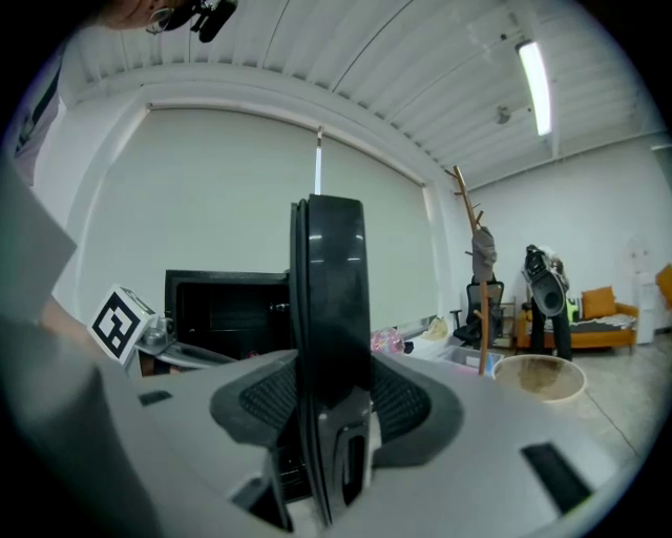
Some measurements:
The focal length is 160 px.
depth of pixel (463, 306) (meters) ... 2.01
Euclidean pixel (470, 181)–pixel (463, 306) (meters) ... 2.32
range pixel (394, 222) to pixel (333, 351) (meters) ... 1.80
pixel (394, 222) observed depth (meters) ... 1.67
